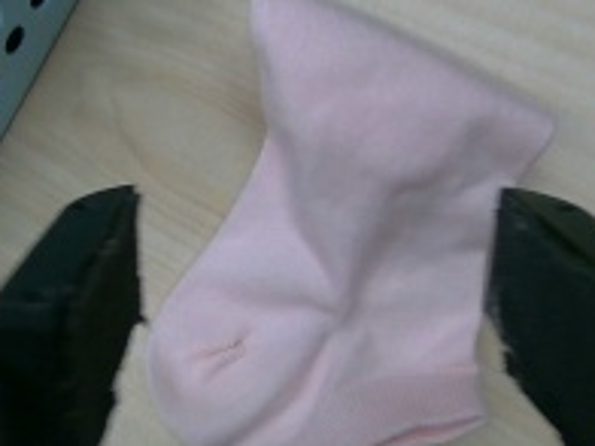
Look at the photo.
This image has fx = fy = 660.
Query: dist the spot at pixel column 575, row 168 to the spot at pixel column 371, row 74, in millimetres? Answer in a sentence.
Result: That's roughly 64 millimetres.
Query: dist the spot at pixel column 235, row 235 to the spot at pixel column 302, row 198, in millimetres? Answer in a sentence.
Result: That's roughly 24 millimetres.
Query: dist the spot at pixel column 59, row 398 to the spot at pixel column 244, row 223, in millimetres? Answer in a sentence.
Result: That's roughly 130 millimetres.
Query: Find the depth of the spot at pixel column 235, row 235. (Unit: millimetres) Tell me briefly.
Result: About 197 millimetres from the camera.
Query: So which is further, the spot at pixel column 371, row 74 or the spot at pixel column 59, row 398? Answer in a sentence.
Result: The farther one is the spot at pixel column 371, row 74.
